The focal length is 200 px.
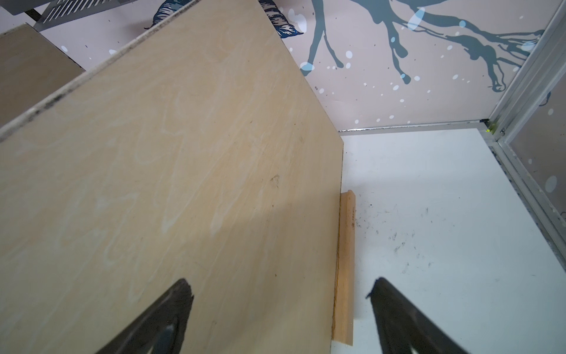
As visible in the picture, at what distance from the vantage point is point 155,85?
0.436 feet

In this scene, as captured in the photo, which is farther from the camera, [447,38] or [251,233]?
[447,38]

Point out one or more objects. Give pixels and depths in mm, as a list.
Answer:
- wooden ledge (346, 260): 269 mm
- standing board (183, 168): 135 mm

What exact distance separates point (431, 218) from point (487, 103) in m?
0.296

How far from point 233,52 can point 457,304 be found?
15.56 inches

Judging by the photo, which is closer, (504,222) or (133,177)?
(133,177)

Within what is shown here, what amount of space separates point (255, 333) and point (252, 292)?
0.027 m

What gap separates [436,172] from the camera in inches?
14.87

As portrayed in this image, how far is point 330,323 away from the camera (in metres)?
0.235

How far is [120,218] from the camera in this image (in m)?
0.103

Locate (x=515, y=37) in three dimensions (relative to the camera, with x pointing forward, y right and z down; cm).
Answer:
(33.6, 39.8, -21.7)

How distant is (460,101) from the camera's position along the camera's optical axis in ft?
1.402

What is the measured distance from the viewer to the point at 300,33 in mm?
393

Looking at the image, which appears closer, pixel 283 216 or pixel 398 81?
pixel 283 216

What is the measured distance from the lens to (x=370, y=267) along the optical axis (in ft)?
1.013

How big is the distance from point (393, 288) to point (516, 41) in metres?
0.509

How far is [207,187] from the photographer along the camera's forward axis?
0.477 feet

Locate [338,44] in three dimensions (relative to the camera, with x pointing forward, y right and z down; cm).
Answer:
(39.3, 11.4, -24.1)
